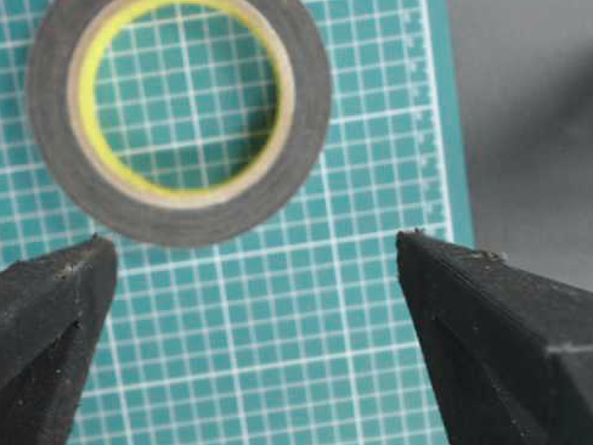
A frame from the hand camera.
> Estimate the camera's range to the spot at (142, 78).
A: 9 cm
B: 5 cm
C: 17 cm
D: 31 cm
D
> Estimate the camera's range to the spot at (583, 142).
A: 22 cm
B: 33 cm
B
> Estimate the camera's range to the spot at (523, 299).
A: 11 cm
B: 17 cm
C: 7 cm
A
